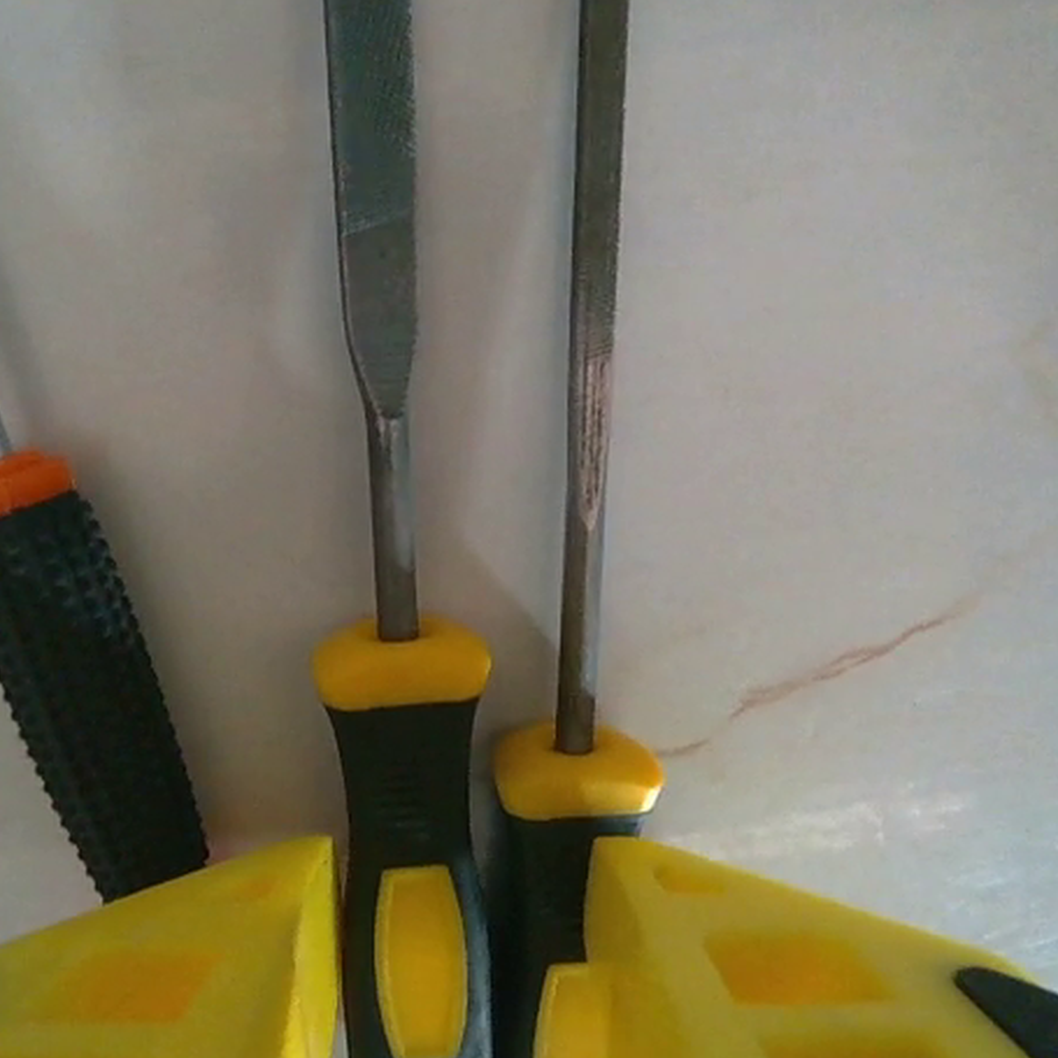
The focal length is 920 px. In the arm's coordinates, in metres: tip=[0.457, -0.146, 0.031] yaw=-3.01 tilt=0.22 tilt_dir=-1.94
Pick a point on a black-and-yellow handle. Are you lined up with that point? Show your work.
Black-and-yellow handle: pixel (398, 696)
Where the gripper would land: (465, 883)
Error right in the image ≈ -0.006 m
Error up in the image ≈ 0.023 m
Image right, in the arm's axes = (cos(yaw), sin(yaw)) = (cos(-3.01), sin(-3.01)) = (-0.991, -0.131)
Image up, in the arm's axes = (-sin(yaw), cos(yaw)) = (0.131, -0.991)
Move = error right × image right + error up × image up = -0.006 × (-0.991, -0.131) + 0.023 × (0.131, -0.991) = (0.009, -0.022) m
New position = tip + move = (0.457, -0.146) + (0.009, -0.022) = (0.466, -0.168) m
Distance to move = √(0.009² + (-0.022)²) = 0.024 m
Lined up (within 0.02 m)? 0.024 ≥ 0.02, so no
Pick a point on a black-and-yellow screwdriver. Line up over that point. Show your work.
Black-and-yellow screwdriver: pixel (575, 782)
Where the gripper would land: (465, 883)
Error right in the image ≈ 0.011 m
Error up in the image ≈ 0.012 m
Image right, in the arm's axes = (cos(yaw), sin(yaw)) = (cos(-3.01), sin(-3.01)) = (-0.991, -0.131)
Image up, in the arm's axes = (-sin(yaw), cos(yaw)) = (0.131, -0.991)
Move = error right × image right + error up × image up = 0.011 × (-0.991, -0.131) + 0.012 × (0.131, -0.991) = (-0.009, -0.013) m
New position = tip + move = (0.457, -0.146) + (-0.009, -0.013) = (0.448, -0.159) m
Distance to move = √((-0.009)² + (-0.013)²) = 0.016 m
Already lined up (within 0.02 m)? 0.016 < 0.02, so yes
